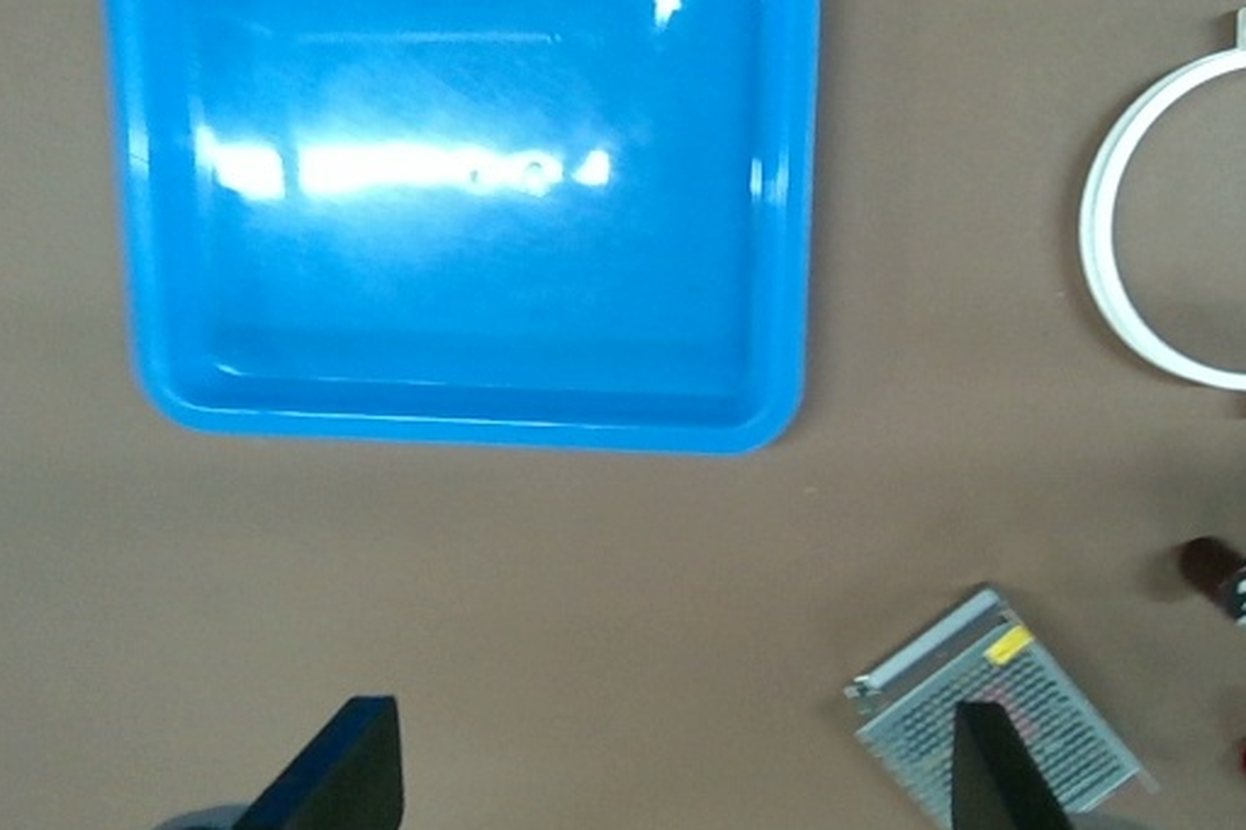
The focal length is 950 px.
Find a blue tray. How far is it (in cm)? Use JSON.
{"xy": [466, 137], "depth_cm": 46.9}
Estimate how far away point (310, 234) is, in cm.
48.0
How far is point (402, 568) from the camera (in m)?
0.51
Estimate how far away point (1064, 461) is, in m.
0.49
